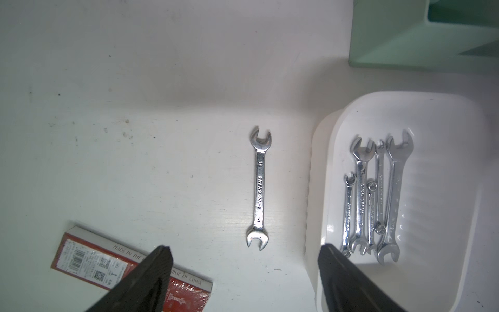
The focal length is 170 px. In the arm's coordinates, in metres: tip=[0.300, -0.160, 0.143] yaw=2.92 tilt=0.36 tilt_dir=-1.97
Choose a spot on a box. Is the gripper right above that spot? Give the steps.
Box: pixel (91, 258)
Spot straight below the gripper: (240, 183)
Error right in the image ≈ -0.183 m
Error up in the image ≈ -0.081 m
Image right, in the arm's axes = (cos(yaw), sin(yaw)) = (cos(2.92), sin(2.92)) = (-0.976, 0.220)
Image up, in the arm's axes = (-sin(yaw), cos(yaw)) = (-0.220, -0.976)
Move = error right × image right + error up × image up = -0.183 × (-0.976, 0.220) + (-0.081) × (-0.220, -0.976) = (0.196, 0.039) m
Target = tip + move = (0.300, -0.160) + (0.196, 0.039) = (0.496, -0.121) m
Length of the move = √(0.196² + 0.039²) = 0.200 m
Lined up (within 0.02 m)? 0.200 ≥ 0.02, so no
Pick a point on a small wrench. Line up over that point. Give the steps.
Small wrench: pixel (362, 154)
Spot straight below the gripper: (240, 183)
Error right in the image ≈ 0.159 m
Error up in the image ≈ 0.035 m
Image right, in the arm's axes = (cos(yaw), sin(yaw)) = (cos(2.92), sin(2.92)) = (-0.976, 0.220)
Image up, in the arm's axes = (-sin(yaw), cos(yaw)) = (-0.220, -0.976)
Move = error right × image right + error up × image up = 0.159 × (-0.976, 0.220) + 0.035 × (-0.220, -0.976) = (-0.163, 0.001) m
Target = tip + move = (0.300, -0.160) + (-0.163, 0.001) = (0.137, -0.159) m
Length of the move = √((-0.163)² + 0.001²) = 0.163 m
Lined up to begin with (within 0.02 m)? 0.163 ≥ 0.02, so no
